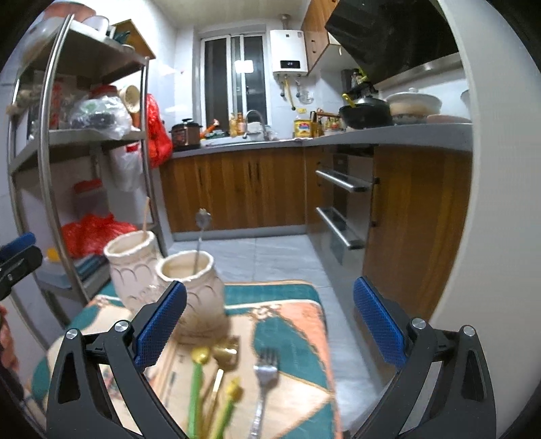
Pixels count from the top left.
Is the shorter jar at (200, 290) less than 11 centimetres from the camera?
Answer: No
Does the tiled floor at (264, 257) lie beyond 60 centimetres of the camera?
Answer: Yes
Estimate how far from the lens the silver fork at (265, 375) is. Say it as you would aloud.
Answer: Eighteen centimetres
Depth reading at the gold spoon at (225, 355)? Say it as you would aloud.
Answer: Twenty-one centimetres
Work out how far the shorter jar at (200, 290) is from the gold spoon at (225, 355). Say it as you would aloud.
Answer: Nine centimetres
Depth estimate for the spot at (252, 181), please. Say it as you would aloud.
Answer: One hundred sixty-one centimetres
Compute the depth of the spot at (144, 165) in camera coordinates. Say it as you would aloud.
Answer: Seventy-seven centimetres
